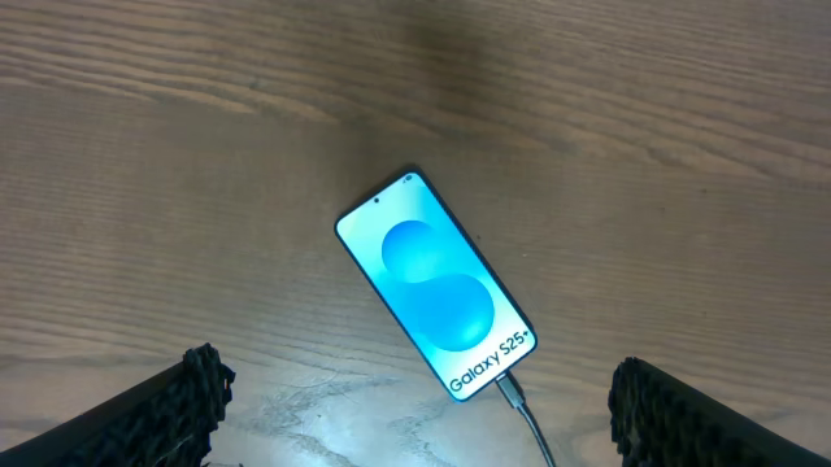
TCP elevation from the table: 21.1cm.
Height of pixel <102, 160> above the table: 0.0cm.
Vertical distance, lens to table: 30.8cm.
